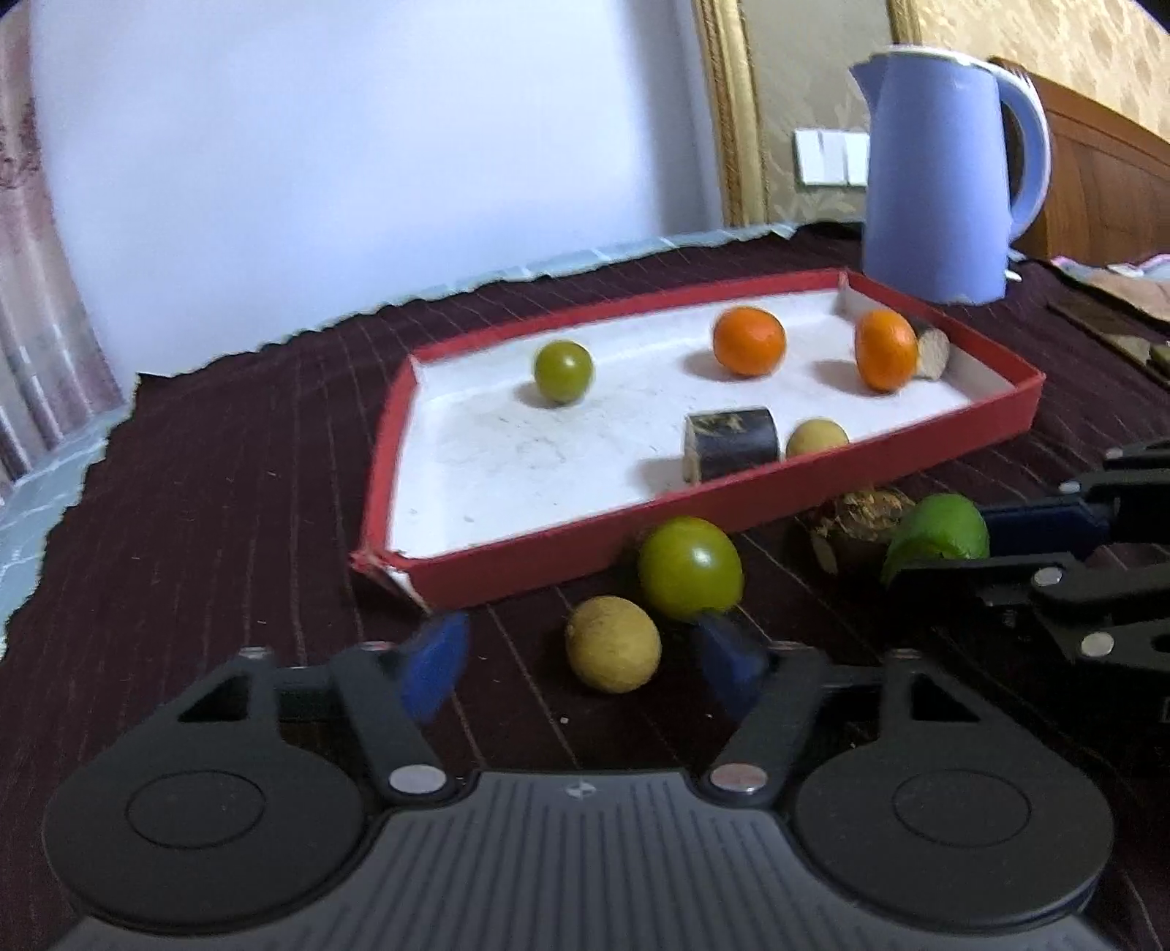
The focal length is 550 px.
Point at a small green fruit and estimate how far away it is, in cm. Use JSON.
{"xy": [562, 372], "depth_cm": 28.4}
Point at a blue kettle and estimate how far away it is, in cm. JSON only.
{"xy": [943, 175], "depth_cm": 31.5}
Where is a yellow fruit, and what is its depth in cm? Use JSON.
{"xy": [817, 438], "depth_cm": 19.9}
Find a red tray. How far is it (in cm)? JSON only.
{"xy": [731, 505], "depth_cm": 18.1}
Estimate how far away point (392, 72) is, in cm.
62.3
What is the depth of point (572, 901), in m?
0.043
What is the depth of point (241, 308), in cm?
79.7
